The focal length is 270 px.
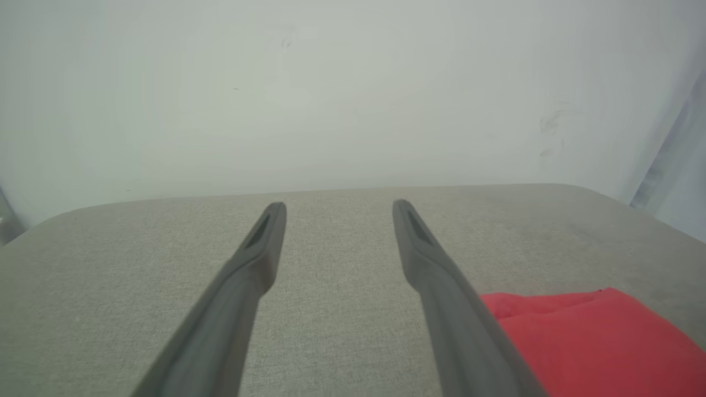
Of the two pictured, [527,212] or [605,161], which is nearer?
[527,212]

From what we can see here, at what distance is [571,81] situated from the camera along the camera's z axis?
2.329 ft

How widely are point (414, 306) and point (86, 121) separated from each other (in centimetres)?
71.4

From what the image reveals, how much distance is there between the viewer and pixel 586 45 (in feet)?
2.20

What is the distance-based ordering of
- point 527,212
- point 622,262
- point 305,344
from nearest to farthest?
point 305,344 < point 622,262 < point 527,212

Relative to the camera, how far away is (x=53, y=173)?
56.4cm

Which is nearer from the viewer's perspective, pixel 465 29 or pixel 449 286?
pixel 449 286

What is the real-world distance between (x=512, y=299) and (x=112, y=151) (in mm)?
769

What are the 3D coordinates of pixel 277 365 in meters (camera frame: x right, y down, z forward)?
(-0.059, 0.139, 0.210)

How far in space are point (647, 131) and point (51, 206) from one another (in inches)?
67.49

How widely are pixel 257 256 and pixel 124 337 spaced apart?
242 millimetres

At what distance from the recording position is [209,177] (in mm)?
634

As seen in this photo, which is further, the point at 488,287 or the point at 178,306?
the point at 488,287

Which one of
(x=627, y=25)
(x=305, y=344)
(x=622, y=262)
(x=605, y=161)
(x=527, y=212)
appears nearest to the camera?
(x=305, y=344)

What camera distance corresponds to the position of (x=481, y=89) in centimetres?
67.0

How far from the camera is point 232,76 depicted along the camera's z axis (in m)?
0.55

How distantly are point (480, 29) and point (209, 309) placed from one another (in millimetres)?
745

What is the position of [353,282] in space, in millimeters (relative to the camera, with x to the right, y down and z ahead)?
(2, 100, 289)

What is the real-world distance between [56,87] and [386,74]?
0.67 metres

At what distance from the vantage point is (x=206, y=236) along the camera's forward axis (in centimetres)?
35.0

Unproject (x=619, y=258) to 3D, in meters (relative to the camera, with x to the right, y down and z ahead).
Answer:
(0.364, 0.096, 0.351)

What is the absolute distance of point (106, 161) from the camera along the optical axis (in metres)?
0.58

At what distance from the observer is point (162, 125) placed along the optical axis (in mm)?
566
